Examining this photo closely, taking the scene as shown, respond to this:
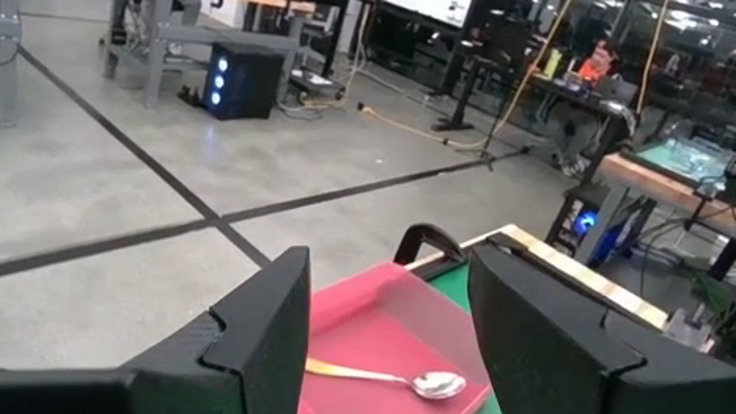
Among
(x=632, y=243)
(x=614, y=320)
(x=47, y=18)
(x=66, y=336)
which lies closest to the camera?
(x=614, y=320)

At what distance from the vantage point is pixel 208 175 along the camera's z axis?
251.3cm

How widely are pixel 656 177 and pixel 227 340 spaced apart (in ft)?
6.970

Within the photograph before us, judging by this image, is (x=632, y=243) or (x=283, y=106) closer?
(x=632, y=243)

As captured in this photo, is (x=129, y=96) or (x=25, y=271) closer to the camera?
(x=25, y=271)

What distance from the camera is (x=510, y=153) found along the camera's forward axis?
4.536 meters

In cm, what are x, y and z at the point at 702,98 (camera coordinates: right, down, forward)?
(274.5, -89.7, 424.8)

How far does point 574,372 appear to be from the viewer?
0.224ft

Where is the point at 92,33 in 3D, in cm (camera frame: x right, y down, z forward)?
(-226.7, -141.9, 398.1)

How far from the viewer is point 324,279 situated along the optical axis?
2047 millimetres

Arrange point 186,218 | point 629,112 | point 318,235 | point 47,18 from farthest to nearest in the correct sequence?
point 47,18 → point 629,112 → point 318,235 → point 186,218

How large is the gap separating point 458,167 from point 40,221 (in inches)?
106.98

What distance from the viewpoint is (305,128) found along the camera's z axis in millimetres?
3521

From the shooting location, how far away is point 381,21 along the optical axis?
18.193 feet

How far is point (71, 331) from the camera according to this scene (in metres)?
1.429

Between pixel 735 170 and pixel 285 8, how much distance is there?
2723 millimetres

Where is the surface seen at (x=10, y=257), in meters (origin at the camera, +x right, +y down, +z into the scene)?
(-1.159, 0.164, 1.590)

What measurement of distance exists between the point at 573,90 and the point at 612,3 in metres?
1.340

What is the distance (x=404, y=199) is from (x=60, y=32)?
9.939 feet

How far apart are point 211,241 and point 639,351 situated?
206.8 cm

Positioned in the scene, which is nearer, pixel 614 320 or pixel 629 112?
pixel 614 320

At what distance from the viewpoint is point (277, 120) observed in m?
3.521

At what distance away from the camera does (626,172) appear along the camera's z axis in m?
1.899
